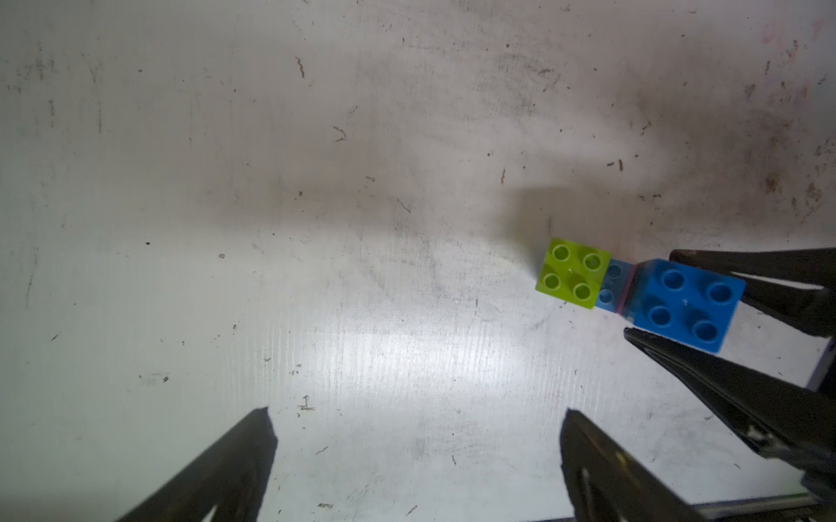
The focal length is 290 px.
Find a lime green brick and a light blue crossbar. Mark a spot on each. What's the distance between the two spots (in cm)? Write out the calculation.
Lime green brick: pixel (573, 273), depth ≈ 17.9 cm
Light blue crossbar: pixel (611, 285), depth ≈ 18.5 cm
Gap across the image ≈ 2.9 cm
Depth gap = 18.5 - 17.9 = 0.6 cm
Straight-line distance = √(gap across the image² + depth gap²) = √(2.9² + 0.6²) = 3.0 cm
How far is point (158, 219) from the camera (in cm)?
17.6
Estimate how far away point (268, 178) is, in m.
0.183
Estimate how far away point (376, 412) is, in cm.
21.6
